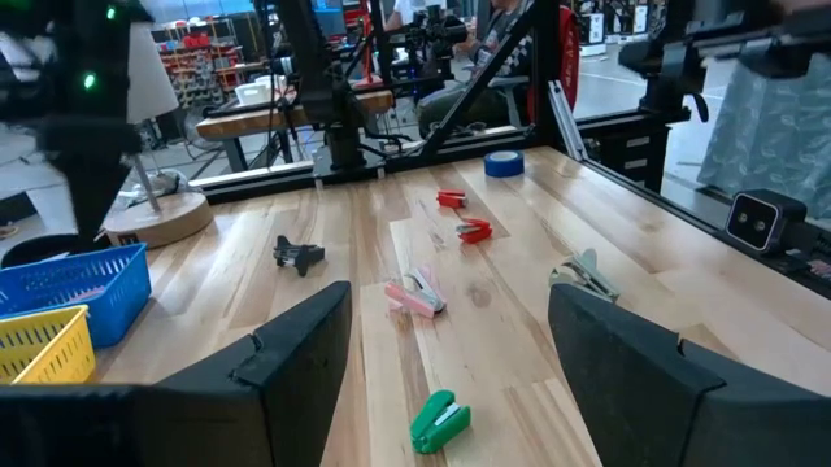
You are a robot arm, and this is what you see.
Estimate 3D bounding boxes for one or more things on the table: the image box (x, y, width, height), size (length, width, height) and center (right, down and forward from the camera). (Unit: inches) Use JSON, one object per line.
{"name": "green stapler", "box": [410, 390, 61, 64], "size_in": [1.5, 1.0, 0.7], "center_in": [0.5, 4.8, 10.5]}

